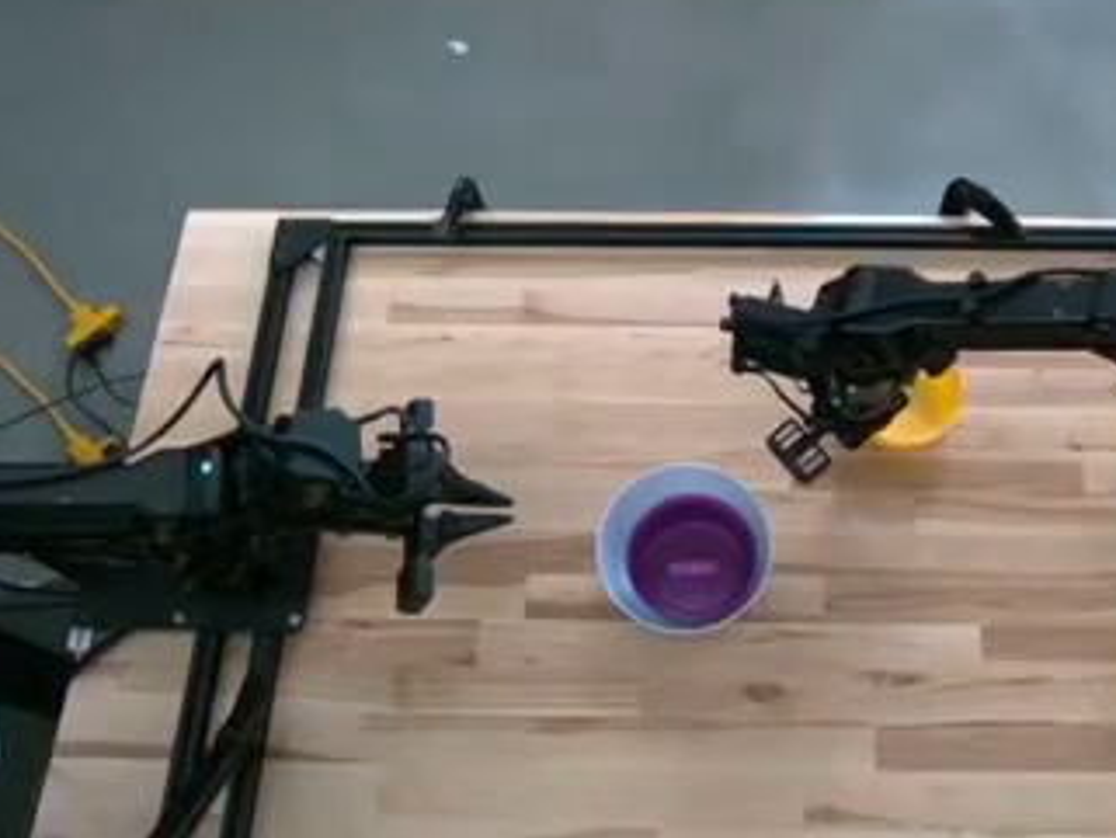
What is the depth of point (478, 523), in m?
0.963
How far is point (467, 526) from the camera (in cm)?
95.5
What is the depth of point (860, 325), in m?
0.809
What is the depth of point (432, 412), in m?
0.966
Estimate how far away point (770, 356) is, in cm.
89.3
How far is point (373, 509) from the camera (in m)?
0.903
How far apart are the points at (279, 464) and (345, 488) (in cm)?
8.4
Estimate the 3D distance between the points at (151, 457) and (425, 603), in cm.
23.8
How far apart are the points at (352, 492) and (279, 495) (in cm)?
6.3
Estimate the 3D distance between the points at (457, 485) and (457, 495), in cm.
2.0
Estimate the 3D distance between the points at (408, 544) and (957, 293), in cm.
49.4
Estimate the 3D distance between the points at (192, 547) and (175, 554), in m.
0.019
